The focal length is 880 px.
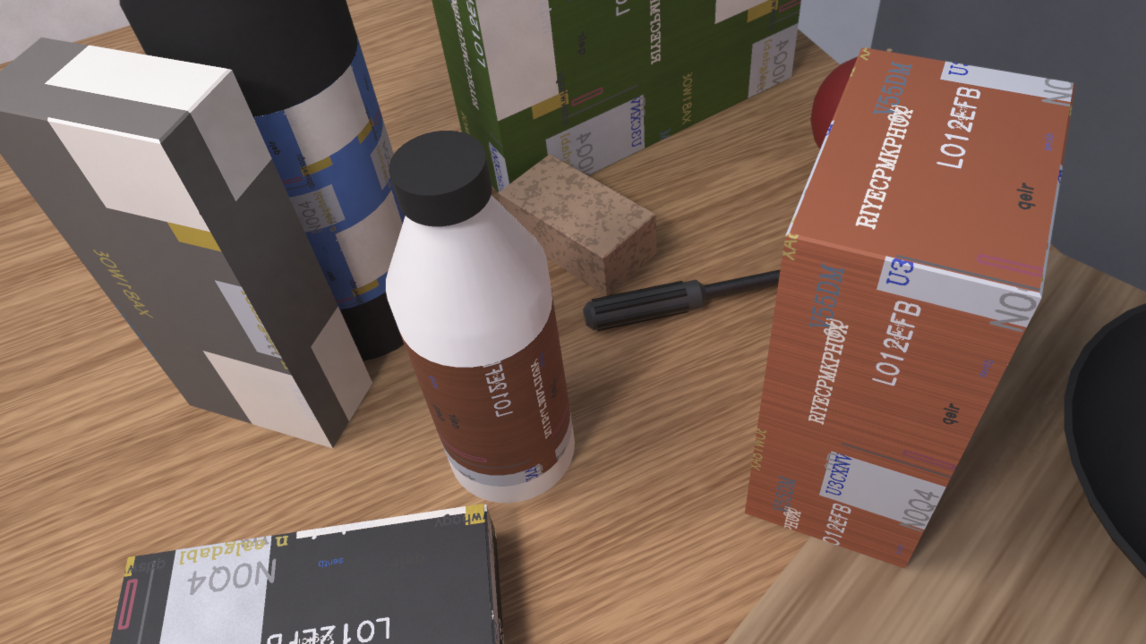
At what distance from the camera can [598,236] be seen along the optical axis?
0.437m

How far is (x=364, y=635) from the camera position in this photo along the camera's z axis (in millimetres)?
323

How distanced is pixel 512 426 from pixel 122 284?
16.7 centimetres

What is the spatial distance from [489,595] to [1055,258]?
323 millimetres

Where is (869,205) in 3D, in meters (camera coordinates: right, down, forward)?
(0.082, -0.032, 0.245)

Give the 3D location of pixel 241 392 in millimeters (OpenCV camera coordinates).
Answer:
(-148, 31, 394)

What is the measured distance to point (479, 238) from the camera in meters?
0.281

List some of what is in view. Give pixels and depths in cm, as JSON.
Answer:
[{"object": "screwdriver", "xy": [666, 300], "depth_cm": 43.0}, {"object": "bottle", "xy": [478, 322], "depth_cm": 29.1}]

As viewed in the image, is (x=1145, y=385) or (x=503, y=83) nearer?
(x=1145, y=385)

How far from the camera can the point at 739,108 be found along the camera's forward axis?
1.765 ft

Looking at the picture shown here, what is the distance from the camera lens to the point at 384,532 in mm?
348

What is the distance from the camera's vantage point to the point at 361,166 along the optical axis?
1.191 ft

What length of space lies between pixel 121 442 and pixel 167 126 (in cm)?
20.9

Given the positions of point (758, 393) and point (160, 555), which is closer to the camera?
point (160, 555)

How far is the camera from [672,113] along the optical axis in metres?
0.514

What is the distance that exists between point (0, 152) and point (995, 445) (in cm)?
40.2

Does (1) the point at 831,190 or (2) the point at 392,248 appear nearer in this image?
(1) the point at 831,190

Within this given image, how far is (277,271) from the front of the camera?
0.338 meters
